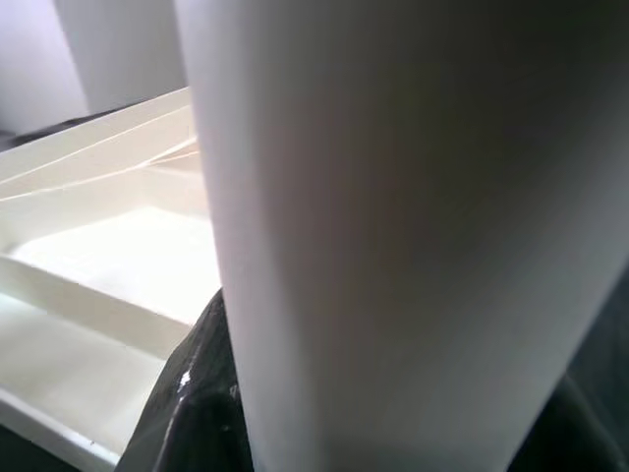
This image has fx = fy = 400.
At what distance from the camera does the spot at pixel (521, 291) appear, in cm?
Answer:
6 cm, roughly.
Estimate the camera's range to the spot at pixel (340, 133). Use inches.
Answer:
About 2 in.
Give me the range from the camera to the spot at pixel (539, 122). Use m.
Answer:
Looks like 0.05 m.
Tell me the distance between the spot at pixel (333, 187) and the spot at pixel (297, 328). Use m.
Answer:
About 0.02 m.
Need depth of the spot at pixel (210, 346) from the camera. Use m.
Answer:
Estimated at 0.07 m.
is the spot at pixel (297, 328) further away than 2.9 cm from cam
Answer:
Yes
